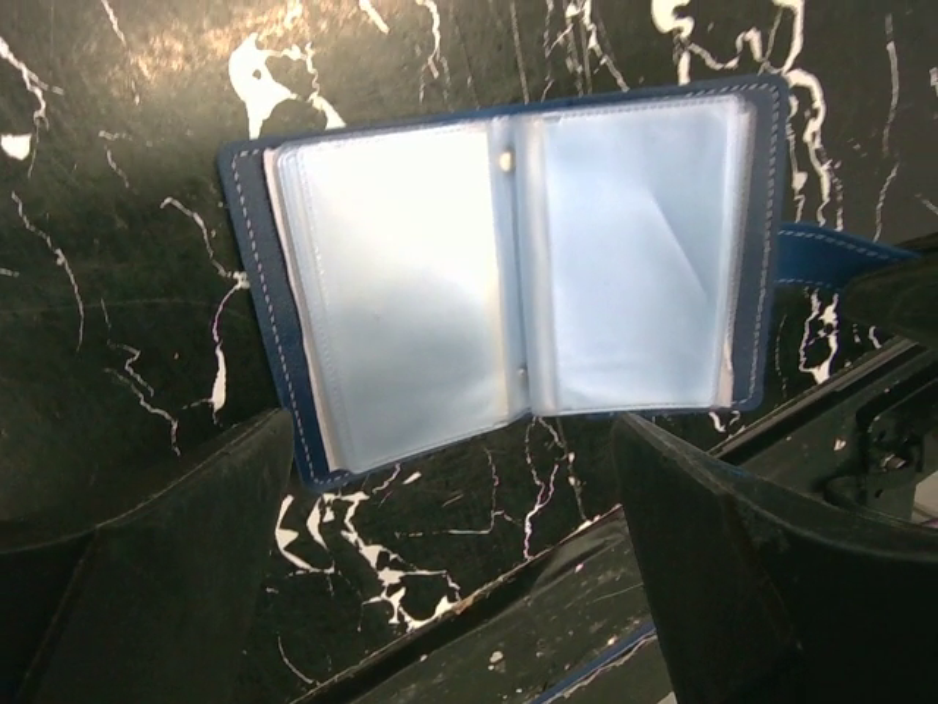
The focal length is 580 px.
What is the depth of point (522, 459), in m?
0.22
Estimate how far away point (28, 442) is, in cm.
14.9
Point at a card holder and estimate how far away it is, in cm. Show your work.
Position in the image: (484, 270)
Opposite edges: (259, 315), (771, 247)
Size in the image = sqrt((771 - 259)^2 + (315 - 247)^2) = 516 px
Physical size: about 14.7 cm
Depth = focal length * physical size / size in the image = 580 * 14.7 / 516 = 16.5 cm
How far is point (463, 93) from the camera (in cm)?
16.5
